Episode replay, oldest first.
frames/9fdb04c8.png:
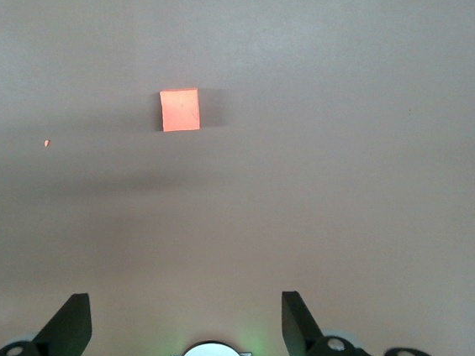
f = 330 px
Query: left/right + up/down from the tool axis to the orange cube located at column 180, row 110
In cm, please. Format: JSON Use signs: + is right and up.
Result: {"right_cm": -2.9, "up_cm": 12.6}
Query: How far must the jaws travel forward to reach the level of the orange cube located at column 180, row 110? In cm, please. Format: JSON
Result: {"answer_cm": 36.5}
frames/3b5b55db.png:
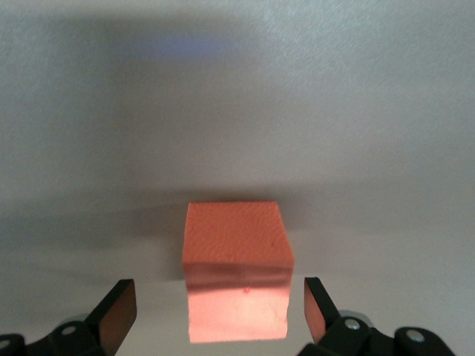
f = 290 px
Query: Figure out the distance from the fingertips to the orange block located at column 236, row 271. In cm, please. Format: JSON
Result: {"answer_cm": 2.4}
